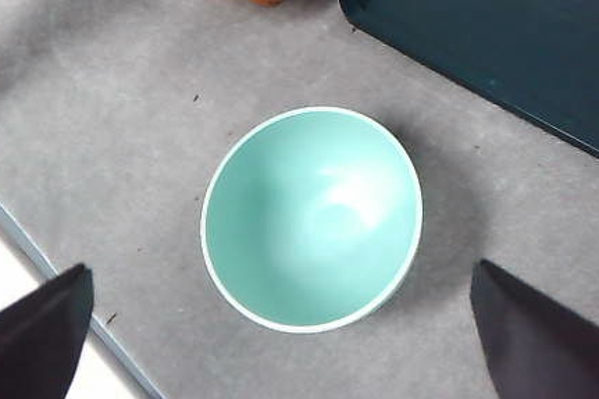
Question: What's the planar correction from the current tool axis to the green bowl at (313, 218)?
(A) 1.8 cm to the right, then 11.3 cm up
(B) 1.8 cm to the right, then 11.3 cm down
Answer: B

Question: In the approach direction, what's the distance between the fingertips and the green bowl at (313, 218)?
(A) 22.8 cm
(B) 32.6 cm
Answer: A

